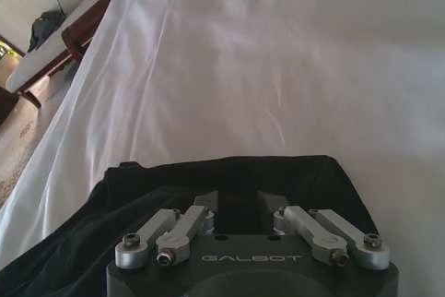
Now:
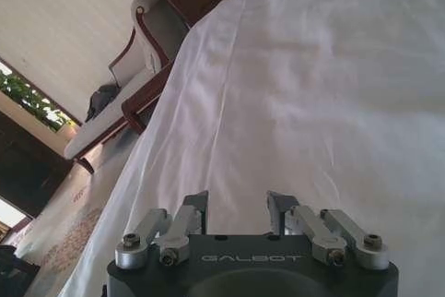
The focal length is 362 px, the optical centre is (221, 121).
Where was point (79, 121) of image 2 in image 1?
[21, 51]
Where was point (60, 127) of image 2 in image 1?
[1, 58]
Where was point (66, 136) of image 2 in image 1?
[9, 68]
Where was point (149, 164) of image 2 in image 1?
[80, 100]
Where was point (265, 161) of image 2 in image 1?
[204, 99]
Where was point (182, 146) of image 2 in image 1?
[117, 79]
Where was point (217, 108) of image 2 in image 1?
[156, 36]
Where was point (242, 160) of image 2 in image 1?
[178, 97]
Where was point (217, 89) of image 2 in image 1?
[158, 13]
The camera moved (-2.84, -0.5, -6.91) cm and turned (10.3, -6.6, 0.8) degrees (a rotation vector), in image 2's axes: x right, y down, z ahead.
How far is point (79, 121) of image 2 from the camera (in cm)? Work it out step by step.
Same point in image 1: (21, 51)
Lens distortion: small
With the camera's turn undone = (21, 51) rotated by (-10.3, 6.6, -0.8) degrees = (75, 121)
Disparity in x = 75 - 79 = -4 px, too small to triangulate
Estimated depth ≈ 438.8 cm
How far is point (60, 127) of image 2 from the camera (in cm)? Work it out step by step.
Same point in image 1: (1, 58)
Lens distortion: small
With the camera's turn undone = (1, 58) rotated by (-10.3, 6.6, -0.8) degrees = (57, 128)
Disparity in x = 57 - 60 = -3 px, too small to triangulate
Estimated depth ≈ 519.0 cm
